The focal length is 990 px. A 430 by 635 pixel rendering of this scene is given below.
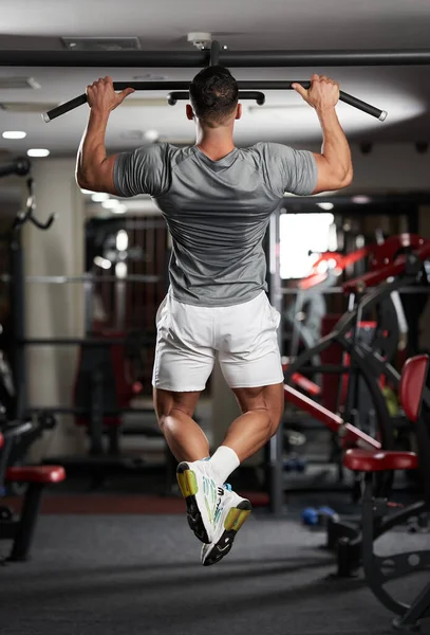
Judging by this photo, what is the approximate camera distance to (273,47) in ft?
13.9

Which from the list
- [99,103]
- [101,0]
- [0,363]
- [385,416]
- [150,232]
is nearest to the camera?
[99,103]

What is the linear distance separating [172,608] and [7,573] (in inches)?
39.0

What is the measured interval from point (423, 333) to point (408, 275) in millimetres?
2133

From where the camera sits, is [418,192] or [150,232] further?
[150,232]

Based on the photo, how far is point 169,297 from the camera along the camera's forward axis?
273cm

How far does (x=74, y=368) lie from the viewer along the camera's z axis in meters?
7.53

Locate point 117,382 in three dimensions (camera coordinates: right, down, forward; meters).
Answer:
(-0.72, 0.48, 7.37)

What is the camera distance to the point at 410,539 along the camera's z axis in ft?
17.9

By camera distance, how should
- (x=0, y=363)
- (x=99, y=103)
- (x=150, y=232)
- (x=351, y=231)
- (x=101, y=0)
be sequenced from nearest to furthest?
(x=99, y=103), (x=101, y=0), (x=0, y=363), (x=351, y=231), (x=150, y=232)

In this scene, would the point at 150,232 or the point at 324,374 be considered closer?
the point at 324,374

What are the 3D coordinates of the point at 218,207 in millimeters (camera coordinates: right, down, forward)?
(8, -286, 2596)

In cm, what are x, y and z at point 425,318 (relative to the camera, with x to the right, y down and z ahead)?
(155, 0, 731)

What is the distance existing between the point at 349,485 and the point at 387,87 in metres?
2.84

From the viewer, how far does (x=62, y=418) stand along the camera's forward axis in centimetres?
744

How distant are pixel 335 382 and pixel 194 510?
4.22m

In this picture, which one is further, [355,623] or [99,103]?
[355,623]

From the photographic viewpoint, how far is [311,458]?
26.2 feet

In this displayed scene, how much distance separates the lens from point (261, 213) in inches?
104

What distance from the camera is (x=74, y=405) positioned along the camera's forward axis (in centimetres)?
694

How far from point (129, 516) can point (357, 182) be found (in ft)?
9.29

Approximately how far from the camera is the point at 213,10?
3627 mm

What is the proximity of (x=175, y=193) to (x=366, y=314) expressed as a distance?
3.86m
